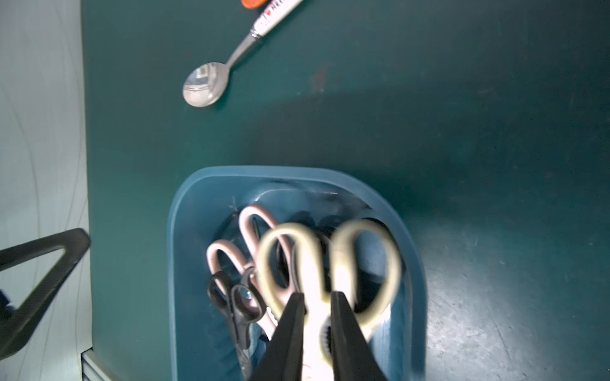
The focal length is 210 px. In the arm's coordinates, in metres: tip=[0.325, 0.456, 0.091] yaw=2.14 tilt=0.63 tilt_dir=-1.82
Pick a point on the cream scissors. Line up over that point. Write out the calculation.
Cream scissors: at (308, 260)
Spot straight below the gripper: (334, 278)
Error right in the image ≈ -0.016 m
Error up in the image ≈ 0.009 m
Image right, in the arm's axes = (cos(yaw), sin(yaw)) = (cos(2.14), sin(2.14)) = (-0.539, 0.842)
Image up, in the arm's axes = (-sin(yaw), cos(yaw)) = (-0.842, -0.539)
Move = error right × image right + error up × image up = -0.016 × (-0.539, 0.842) + 0.009 × (-0.842, -0.539) = (0.001, -0.018) m
Goal = tip + move = (0.325, 0.456) + (0.001, -0.018) = (0.326, 0.438) m
Distance to move = √(0.001² + (-0.018)²) = 0.018 m
Lined up to begin with (within 0.02 m)? 0.018 < 0.02, so yes
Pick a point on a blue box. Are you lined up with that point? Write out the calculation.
Blue box: at (179, 238)
Spot straight below the gripper: (334, 278)
Error right in the image ≈ -0.105 m
Error up in the image ≈ 0.016 m
Image right, in the arm's axes = (cos(yaw), sin(yaw)) = (cos(2.14), sin(2.14)) = (-0.539, 0.842)
Image up, in the arm's axes = (-sin(yaw), cos(yaw)) = (-0.842, -0.539)
Move = error right × image right + error up × image up = -0.105 × (-0.539, 0.842) + 0.016 × (-0.842, -0.539) = (0.043, -0.097) m
Goal = tip + move = (0.325, 0.456) + (0.043, -0.097) = (0.368, 0.359) m
Distance to move = √(0.043² + (-0.097)²) = 0.106 m
Lined up (within 0.02 m)? 0.106 ≥ 0.02, so no
